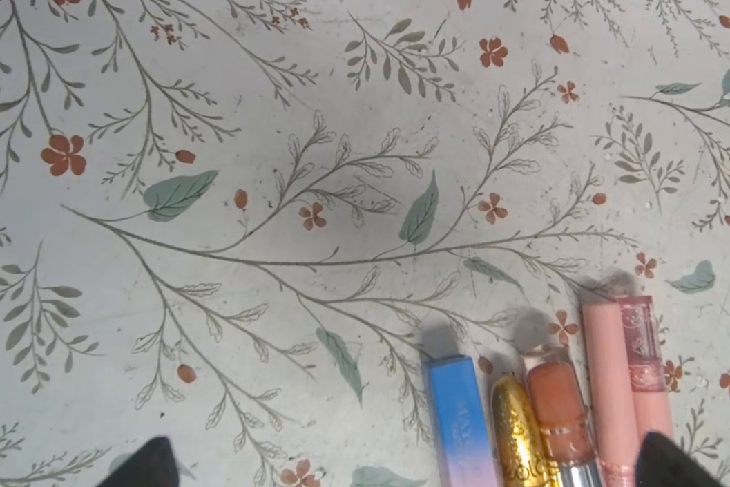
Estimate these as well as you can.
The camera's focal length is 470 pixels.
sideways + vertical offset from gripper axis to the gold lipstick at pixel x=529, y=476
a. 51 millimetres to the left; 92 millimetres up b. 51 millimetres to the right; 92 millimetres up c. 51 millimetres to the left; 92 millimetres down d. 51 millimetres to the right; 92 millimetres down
d
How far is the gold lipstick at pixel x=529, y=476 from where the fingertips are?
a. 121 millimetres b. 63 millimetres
a
